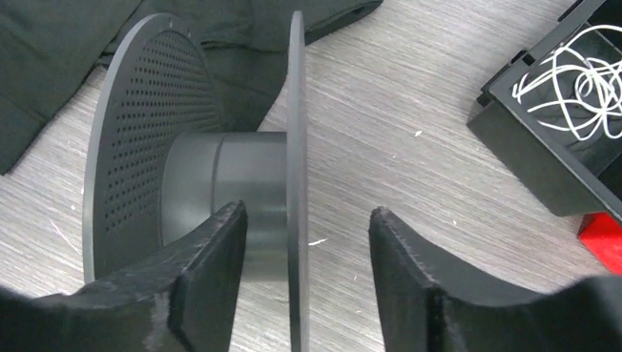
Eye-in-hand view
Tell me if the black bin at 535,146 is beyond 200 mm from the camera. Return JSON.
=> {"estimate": true}
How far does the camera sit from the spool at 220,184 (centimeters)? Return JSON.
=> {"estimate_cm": 16.9}
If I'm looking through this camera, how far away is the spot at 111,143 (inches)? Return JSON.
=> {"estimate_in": 5.5}
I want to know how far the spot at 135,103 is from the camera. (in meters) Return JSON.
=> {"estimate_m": 0.153}
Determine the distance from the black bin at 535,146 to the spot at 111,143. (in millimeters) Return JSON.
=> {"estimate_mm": 253}
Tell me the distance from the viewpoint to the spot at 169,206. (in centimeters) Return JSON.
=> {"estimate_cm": 16.9}
